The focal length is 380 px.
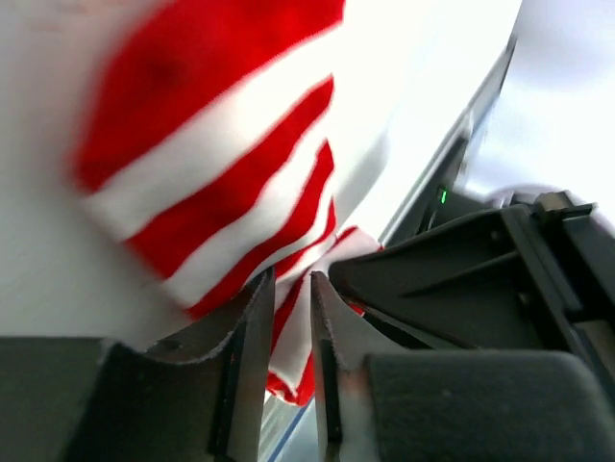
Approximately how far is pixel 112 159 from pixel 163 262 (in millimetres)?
31

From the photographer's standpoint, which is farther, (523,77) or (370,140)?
(523,77)

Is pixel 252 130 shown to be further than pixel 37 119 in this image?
Yes

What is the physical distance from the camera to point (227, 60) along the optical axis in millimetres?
83

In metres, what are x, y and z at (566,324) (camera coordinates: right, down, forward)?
(0.083, 0.029, 0.118)

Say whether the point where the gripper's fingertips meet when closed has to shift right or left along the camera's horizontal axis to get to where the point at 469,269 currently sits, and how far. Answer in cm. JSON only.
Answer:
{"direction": "right", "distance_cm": 7.0}

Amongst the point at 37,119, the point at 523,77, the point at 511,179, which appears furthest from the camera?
the point at 511,179

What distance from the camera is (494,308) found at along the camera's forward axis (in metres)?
0.142

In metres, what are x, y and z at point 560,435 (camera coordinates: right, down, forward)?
(0.021, 0.016, 0.030)

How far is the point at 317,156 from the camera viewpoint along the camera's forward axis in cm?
13.4

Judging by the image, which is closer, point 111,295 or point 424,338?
point 111,295

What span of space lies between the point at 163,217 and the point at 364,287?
0.313 ft

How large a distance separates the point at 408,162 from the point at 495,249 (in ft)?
0.452

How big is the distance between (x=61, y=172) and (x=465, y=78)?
0.344 meters

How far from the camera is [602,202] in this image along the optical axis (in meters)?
0.576

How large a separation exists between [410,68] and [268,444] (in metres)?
0.255

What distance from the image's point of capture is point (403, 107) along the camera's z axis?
217 mm

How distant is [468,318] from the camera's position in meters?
0.142

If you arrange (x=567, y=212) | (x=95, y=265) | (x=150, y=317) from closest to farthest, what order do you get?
(x=95, y=265) < (x=150, y=317) < (x=567, y=212)

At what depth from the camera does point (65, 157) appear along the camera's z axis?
0.225 ft

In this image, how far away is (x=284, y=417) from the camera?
266 millimetres

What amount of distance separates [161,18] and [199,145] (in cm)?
2.7

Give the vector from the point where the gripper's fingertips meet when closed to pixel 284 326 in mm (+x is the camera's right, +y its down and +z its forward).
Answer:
(-3, 20, 4)

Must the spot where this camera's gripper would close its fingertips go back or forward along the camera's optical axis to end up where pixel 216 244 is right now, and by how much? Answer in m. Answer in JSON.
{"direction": "back", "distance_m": 0.041}

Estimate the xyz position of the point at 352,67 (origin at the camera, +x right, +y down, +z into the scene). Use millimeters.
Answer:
(18, -64, 145)

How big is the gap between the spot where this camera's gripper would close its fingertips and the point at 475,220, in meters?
0.080

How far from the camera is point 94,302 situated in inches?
3.44
